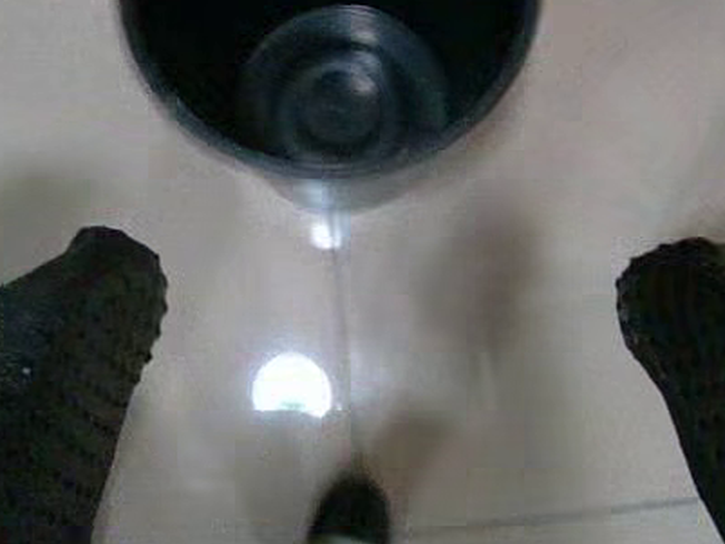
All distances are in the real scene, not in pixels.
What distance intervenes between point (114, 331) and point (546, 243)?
61.7 centimetres

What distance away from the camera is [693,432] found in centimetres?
9.2

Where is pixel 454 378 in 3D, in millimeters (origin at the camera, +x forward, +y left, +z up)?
(667, -81, -94)

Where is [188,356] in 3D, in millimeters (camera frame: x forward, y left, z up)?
(664, 156, -75)

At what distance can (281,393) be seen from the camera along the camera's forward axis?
26.11 inches

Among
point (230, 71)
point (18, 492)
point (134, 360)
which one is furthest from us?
point (230, 71)

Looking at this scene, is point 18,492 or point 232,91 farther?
point 232,91

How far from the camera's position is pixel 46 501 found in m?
0.07

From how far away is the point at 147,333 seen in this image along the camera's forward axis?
0.324ft

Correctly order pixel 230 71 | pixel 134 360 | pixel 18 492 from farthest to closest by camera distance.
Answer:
pixel 230 71
pixel 134 360
pixel 18 492

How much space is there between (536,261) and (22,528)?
0.63 meters

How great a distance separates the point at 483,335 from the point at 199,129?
344 millimetres

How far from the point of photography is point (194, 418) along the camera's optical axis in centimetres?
66.0

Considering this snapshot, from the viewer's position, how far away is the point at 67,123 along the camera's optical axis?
674mm

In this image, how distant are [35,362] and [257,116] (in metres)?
0.62

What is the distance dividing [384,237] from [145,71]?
0.986ft

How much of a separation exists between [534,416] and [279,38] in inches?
16.28

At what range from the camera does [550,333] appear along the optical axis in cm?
66.8

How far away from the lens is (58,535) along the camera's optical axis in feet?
0.24

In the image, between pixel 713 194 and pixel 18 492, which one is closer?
pixel 18 492

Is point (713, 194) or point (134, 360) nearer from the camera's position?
point (134, 360)

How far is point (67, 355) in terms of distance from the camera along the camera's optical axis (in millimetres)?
74

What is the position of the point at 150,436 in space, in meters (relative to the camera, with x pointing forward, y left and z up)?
(0.659, 0.187, -0.144)
